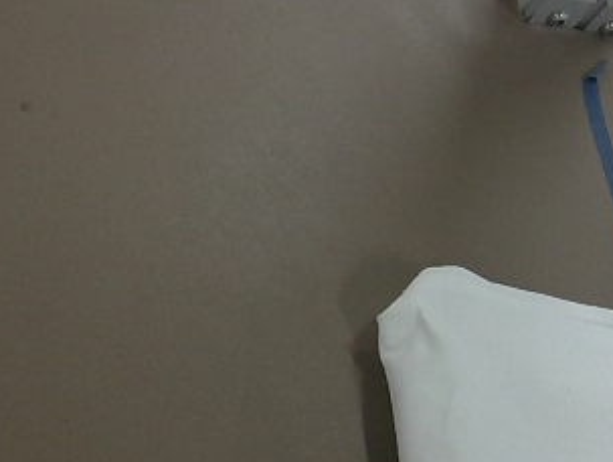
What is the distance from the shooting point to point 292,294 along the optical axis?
35.7 cm

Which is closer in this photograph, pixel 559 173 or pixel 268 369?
pixel 268 369

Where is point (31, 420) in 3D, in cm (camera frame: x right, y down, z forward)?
(-8.8, 6.0, 29.5)

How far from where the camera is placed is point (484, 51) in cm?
46.7

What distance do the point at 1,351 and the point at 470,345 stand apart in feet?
0.585

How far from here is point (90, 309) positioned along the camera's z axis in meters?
0.322

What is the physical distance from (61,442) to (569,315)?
0.218m

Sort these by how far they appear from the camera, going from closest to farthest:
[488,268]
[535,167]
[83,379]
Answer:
[83,379]
[488,268]
[535,167]

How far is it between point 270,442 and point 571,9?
11.01 inches

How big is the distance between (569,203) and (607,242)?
0.024 meters

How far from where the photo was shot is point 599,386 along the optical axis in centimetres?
39.1

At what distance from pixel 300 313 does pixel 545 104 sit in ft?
0.610

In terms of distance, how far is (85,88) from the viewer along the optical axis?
0.368 m

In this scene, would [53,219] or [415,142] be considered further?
[415,142]

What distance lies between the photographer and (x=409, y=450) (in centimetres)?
34.0

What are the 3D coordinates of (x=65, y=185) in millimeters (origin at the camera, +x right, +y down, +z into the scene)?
(-89, -17, 343)

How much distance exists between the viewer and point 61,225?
33.4cm

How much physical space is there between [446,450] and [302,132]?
14.2 centimetres

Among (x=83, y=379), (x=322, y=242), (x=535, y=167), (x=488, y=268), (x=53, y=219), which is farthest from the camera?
(x=535, y=167)

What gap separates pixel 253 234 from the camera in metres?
0.364

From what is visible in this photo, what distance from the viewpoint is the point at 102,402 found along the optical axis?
0.307 metres

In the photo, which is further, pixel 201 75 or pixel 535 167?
pixel 535 167

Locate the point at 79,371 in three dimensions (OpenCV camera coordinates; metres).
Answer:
(-0.076, 0.047, 0.310)
